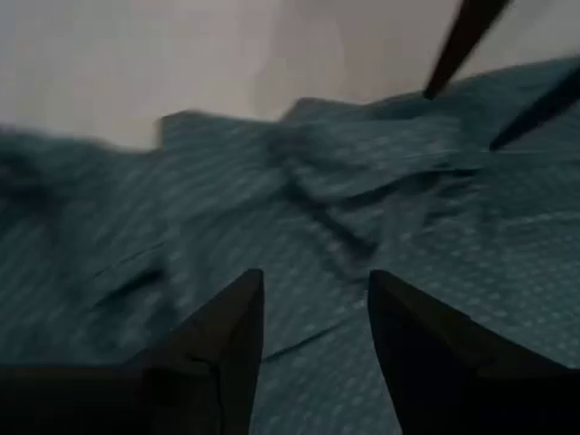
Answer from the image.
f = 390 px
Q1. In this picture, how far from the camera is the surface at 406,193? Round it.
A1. 0.26 metres.

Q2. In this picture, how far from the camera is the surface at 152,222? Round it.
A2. 0.23 metres.

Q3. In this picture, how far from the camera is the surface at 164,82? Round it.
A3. 0.26 metres.

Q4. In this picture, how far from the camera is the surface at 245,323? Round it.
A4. 0.08 metres.

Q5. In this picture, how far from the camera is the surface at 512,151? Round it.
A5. 0.28 metres.

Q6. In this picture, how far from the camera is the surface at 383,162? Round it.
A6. 0.25 metres.

